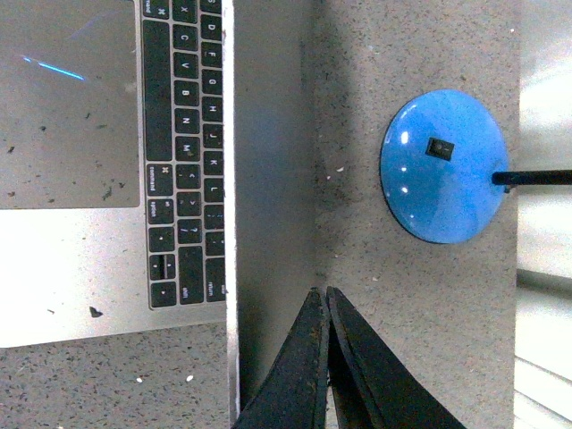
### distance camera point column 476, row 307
35.3 cm

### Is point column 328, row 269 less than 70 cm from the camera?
yes

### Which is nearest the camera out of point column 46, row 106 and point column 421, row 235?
point column 46, row 106

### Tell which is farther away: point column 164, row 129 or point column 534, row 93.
point column 534, row 93

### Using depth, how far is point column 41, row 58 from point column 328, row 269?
24.7 cm

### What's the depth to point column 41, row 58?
22.0 cm

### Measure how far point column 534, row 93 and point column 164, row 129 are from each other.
35.9 cm

